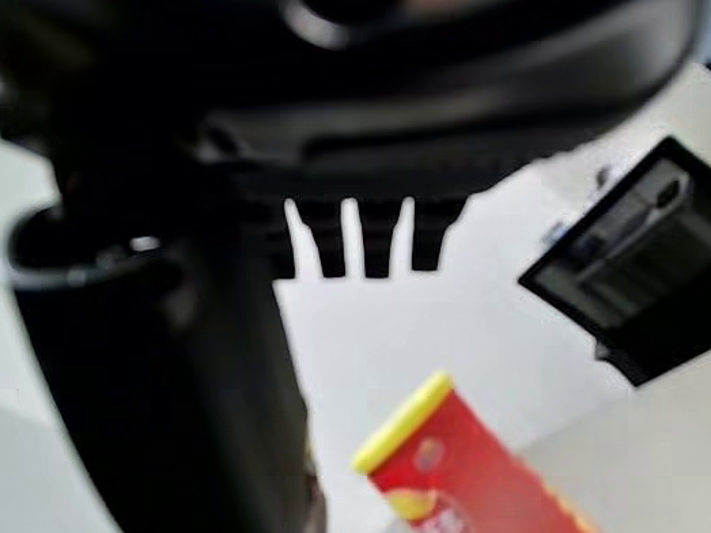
**Tell me the distance from the viewpoint to the spot at pixel (242, 321). Report lengths in centimetres. Return JSON.**
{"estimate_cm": 7.3}

**From the camera, how far is the spot at pixel (273, 393), in centimetres? Return JSON.**
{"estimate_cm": 8.0}

**The spot at pixel (441, 191) and the spot at pixel (242, 321): distance, in centimetres? Return JSON.**
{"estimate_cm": 4.2}

**Give the depth of the spot at pixel (441, 191) relative to the camera. Report lengths in centimetres. Return JSON.**
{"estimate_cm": 7.5}

**How far away does the spot at pixel (264, 275) sit from the point where this was shot, in centimetres? Return JSON.**
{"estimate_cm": 8.1}

